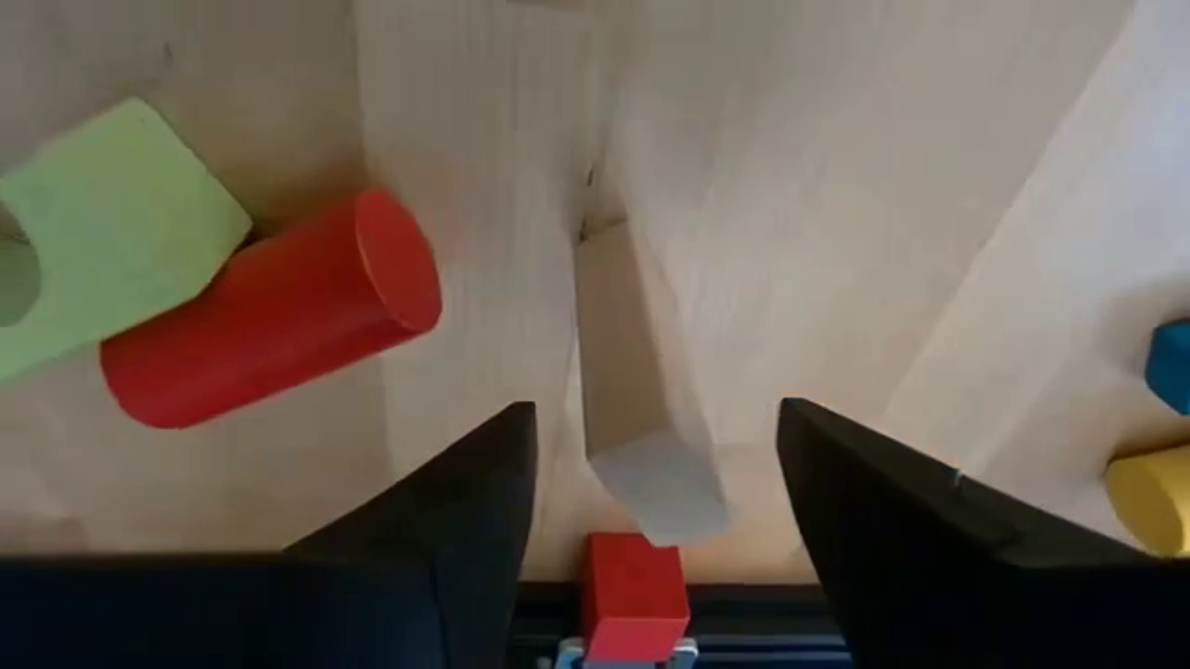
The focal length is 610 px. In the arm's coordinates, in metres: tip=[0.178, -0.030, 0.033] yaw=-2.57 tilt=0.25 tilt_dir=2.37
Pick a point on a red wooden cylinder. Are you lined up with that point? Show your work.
Red wooden cylinder: at (272, 309)
Where the gripper would land: (652, 437)
Gap right in the picture ~ -0.067 m
Gap up in the picture ~ 0.019 m
Picture right, in the arm's axes = (cos(yaw), sin(yaw)) = (cos(-2.57), sin(-2.57)) = (-0.841, -0.541)
Picture up, in the arm's axes = (-sin(yaw), cos(yaw)) = (0.541, -0.841)
Move = gap right * picture right + gap up * picture up = -0.067 * (-0.841, -0.541) + 0.019 * (0.541, -0.841) = (0.067, 0.020) m
Goal = tip + move = (0.178, -0.030) + (0.067, 0.020) = (0.245, -0.010) m
Distance to move = sqrt(0.067**2 + 0.020**2) = 0.070 m
Lined up (within 0.02 m)? 0.070 >= 0.02, so no
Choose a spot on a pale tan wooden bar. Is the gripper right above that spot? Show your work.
Pale tan wooden bar: at (636, 394)
Where the gripper would land: (652, 437)
Gap right in the picture ~ -0.005 m
Gap up in the picture ~ 0.019 m
Picture right, in the arm's axes = (cos(yaw), sin(yaw)) = (cos(-2.57), sin(-2.57)) = (-0.841, -0.541)
Picture up, in the arm's axes = (-sin(yaw), cos(yaw)) = (0.541, -0.841)
Move = gap right * picture right + gap up * picture up = -0.005 * (-0.841, -0.541) + 0.019 * (0.541, -0.841) = (0.014, -0.013) m
Goal = tip + move = (0.178, -0.030) + (0.014, -0.013) = (0.192, -0.043) m
Distance to move = sqrt(0.014**2 + (-0.013)**2) = 0.019 m
Lined up (within 0.02 m)? 0.019 < 0.02, so yes
